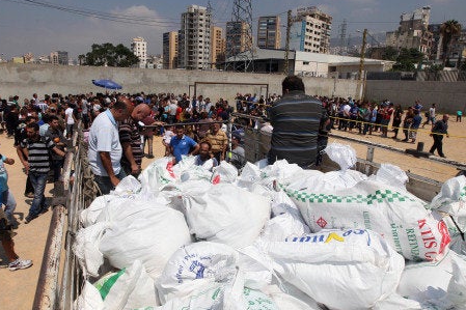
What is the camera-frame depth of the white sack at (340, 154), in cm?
315.0
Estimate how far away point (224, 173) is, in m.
3.12
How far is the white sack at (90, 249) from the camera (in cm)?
177.1
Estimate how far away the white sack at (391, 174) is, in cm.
246.1
